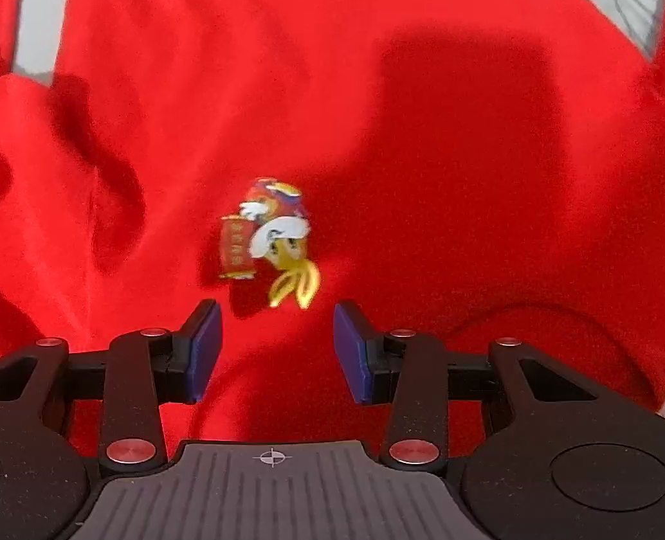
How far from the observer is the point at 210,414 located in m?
0.168

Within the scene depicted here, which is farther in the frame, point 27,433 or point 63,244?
point 63,244

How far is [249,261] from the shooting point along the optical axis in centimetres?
18.0

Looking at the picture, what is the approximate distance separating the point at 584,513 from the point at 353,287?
0.140m

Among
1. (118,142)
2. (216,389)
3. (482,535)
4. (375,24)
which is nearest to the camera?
(482,535)

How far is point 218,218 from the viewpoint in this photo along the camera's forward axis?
183 mm

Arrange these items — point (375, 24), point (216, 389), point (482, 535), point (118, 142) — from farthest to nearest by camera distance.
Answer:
point (375, 24), point (118, 142), point (216, 389), point (482, 535)

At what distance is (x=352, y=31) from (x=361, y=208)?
4.42 inches

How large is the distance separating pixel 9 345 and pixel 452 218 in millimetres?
194

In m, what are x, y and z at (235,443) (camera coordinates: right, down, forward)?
(-0.014, 0.026, 0.068)

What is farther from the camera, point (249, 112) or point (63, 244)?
point (249, 112)

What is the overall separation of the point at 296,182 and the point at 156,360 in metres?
0.117

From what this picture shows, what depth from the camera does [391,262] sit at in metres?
0.193

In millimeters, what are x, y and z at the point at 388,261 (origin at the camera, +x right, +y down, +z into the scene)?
(23, -3, 193)

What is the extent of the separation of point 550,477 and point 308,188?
15.8 centimetres

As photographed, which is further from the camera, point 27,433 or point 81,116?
point 81,116

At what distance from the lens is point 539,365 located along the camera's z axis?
0.301 feet

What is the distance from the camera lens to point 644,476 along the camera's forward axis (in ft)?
0.184

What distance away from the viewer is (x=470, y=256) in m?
0.200

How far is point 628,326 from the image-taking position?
19.9 centimetres

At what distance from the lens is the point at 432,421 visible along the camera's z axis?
0.247ft

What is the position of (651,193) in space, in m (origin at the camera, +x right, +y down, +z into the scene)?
(0.179, -0.035, 0.223)

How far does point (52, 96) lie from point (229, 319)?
13.6 cm
